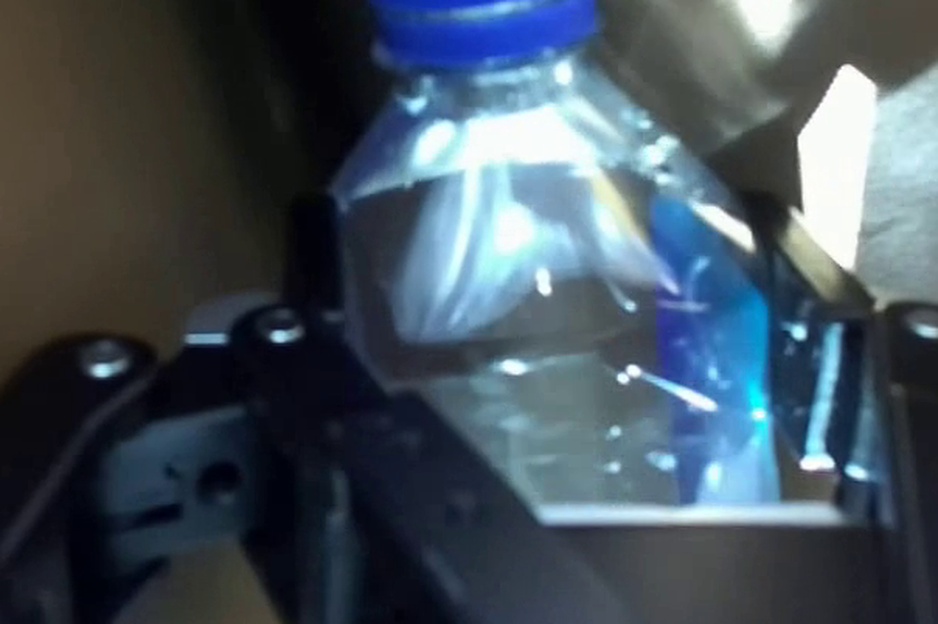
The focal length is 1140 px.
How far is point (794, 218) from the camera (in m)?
0.15
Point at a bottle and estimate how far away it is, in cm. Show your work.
Position in the image: (558, 305)
Edges: (342, 214), (707, 170)
Apparent span = √((707 − 342)² + (214 − 170)²) = 368 px
Actual span ≈ 4.8 cm
Depth = focal length × actual span ÷ apparent span = 1140 × 4.8 ÷ 368 = 14.9 cm
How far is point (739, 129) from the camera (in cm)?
15.9
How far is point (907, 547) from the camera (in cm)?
8.2
